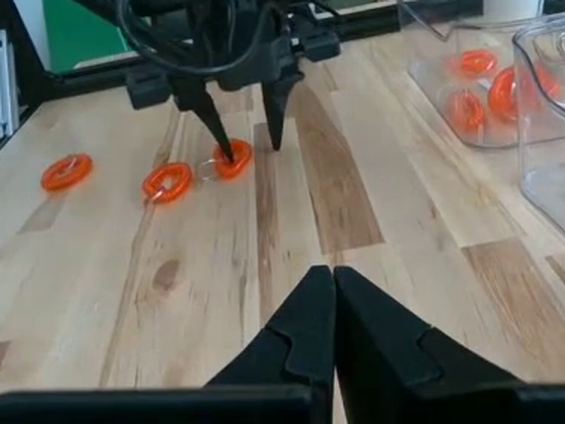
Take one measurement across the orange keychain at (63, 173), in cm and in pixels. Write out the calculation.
True span ≈ 5.5 cm
Edges: (41, 185), (90, 160)
Span in pixels = √((90 − 41)² + (185 − 160)²) = 55 px
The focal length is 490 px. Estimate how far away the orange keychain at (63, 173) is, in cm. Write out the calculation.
Distance = focal length × true span / span in pixels = 490 × 5.5 / 55 = 49.0 cm
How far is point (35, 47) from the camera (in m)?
0.708
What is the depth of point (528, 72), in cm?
29.4
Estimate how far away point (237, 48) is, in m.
0.354
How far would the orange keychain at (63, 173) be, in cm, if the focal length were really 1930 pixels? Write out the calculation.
Distance = focal length × true span / span in pixels = 1930 × 5.5 / 55 = 193.0 cm
